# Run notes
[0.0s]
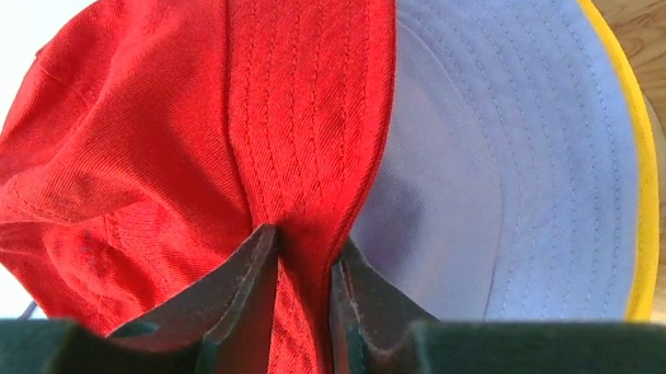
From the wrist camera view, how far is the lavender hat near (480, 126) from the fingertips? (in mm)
82 mm
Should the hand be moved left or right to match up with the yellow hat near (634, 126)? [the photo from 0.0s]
right
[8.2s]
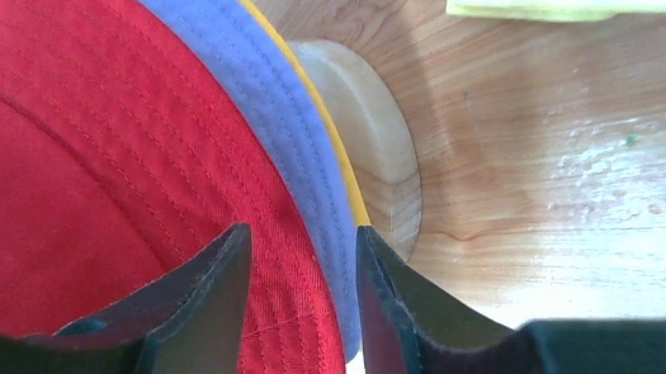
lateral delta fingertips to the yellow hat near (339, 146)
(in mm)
right by 12 mm
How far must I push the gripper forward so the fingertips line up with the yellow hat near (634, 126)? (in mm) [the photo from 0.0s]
40 mm
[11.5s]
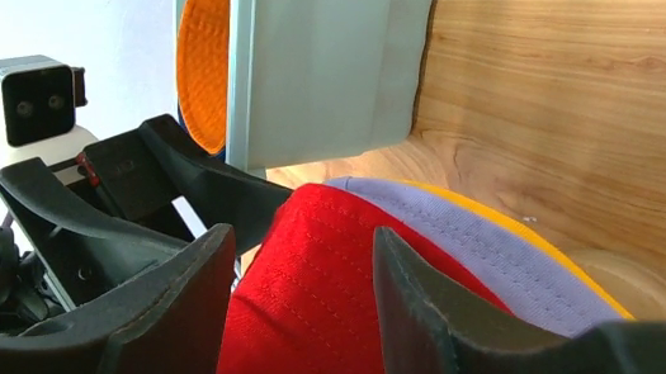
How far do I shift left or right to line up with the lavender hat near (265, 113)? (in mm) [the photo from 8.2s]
left by 13 mm
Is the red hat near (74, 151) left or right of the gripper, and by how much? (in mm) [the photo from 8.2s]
left by 70 mm
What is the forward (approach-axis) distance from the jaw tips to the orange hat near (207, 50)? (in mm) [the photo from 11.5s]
275 mm
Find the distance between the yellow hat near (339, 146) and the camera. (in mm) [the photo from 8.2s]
179 mm
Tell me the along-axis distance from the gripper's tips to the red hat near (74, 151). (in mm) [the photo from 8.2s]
21 mm
